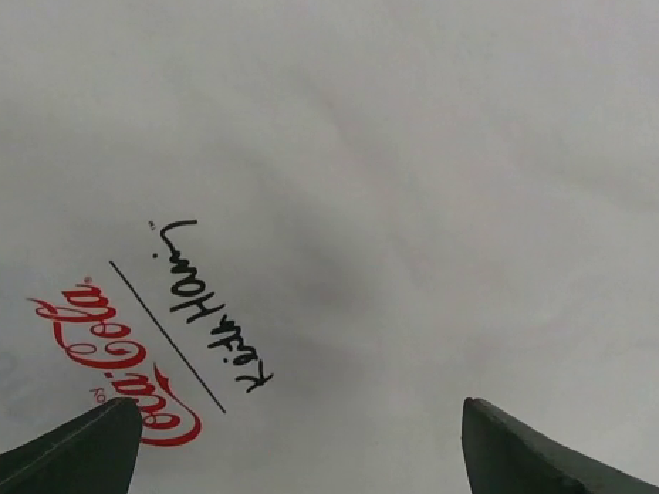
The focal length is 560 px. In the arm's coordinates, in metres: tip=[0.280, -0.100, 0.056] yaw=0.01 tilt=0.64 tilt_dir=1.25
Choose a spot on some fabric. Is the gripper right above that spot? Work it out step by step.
Fabric: at (487, 185)
Spot straight below the gripper: (271, 357)
Error right in the picture ~ 0.078 m
Error up in the picture ~ 0.058 m
Picture right, in the arm's axes = (cos(yaw), sin(yaw)) = (cos(0.01), sin(0.01)) = (1.000, 0.010)
Picture up, in the arm's axes = (-sin(yaw), cos(yaw)) = (-0.010, 1.000)
Move = error right * picture right + error up * picture up = 0.078 * (1.000, 0.010) + 0.058 * (-0.010, 1.000) = (0.077, 0.059) m
Goal = tip + move = (0.280, -0.100) + (0.077, 0.059) = (0.357, -0.041) m
Distance to move = sqrt(0.077**2 + 0.059**2) = 0.097 m
Lined up (within 0.02 m)? 0.097 >= 0.02, so no
